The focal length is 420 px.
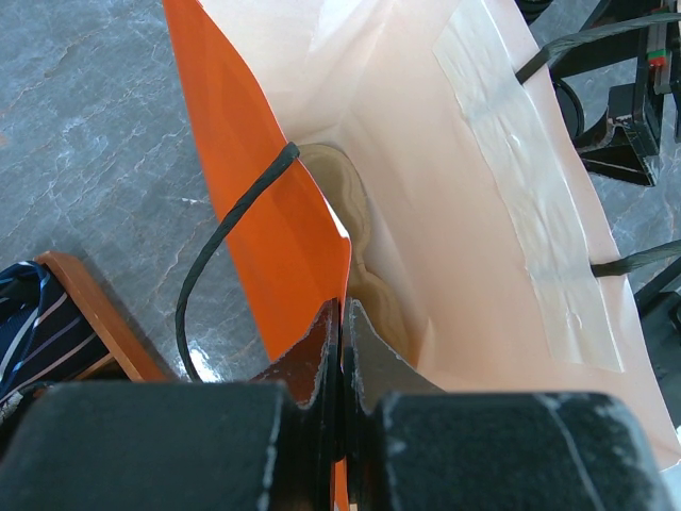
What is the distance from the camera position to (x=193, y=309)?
0.356m

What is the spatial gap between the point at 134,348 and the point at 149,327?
0.085ft

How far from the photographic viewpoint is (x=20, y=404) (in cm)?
25.6

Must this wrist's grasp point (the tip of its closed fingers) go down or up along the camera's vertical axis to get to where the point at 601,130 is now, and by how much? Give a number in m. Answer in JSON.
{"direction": "up", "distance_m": 0.095}

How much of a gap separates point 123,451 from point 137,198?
0.372m

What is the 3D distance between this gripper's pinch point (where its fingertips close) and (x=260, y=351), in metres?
0.236

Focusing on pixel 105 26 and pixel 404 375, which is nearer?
pixel 404 375

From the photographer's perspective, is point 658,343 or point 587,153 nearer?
point 587,153

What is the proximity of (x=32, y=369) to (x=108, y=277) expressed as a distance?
0.334 ft

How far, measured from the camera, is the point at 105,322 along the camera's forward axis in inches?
12.01

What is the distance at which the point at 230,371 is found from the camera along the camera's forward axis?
356mm

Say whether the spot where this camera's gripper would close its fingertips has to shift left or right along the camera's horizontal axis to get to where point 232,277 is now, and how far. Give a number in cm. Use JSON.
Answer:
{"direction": "left", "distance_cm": 9.9}

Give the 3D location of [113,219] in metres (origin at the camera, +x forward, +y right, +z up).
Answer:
(0.352, -0.199, 0.032)

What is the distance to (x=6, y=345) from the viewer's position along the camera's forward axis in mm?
264

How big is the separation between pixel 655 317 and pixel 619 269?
1.181 ft

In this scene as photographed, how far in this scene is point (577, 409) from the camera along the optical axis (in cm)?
3.2

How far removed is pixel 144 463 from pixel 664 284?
578mm

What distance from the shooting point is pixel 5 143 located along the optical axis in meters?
0.342

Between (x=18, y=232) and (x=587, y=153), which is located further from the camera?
(x=18, y=232)

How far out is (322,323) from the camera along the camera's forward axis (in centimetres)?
11.9

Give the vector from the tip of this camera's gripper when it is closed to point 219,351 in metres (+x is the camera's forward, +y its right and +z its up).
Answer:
(0.207, -0.107, -0.063)

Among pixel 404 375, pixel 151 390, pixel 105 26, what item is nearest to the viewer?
pixel 151 390

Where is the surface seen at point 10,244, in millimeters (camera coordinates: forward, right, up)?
(333, -272, 10)

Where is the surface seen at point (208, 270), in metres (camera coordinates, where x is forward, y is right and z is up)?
(0.363, -0.121, -0.012)

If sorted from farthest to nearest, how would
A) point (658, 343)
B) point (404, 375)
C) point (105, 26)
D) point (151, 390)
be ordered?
point (658, 343) → point (105, 26) → point (404, 375) → point (151, 390)

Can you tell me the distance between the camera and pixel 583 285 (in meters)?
0.190
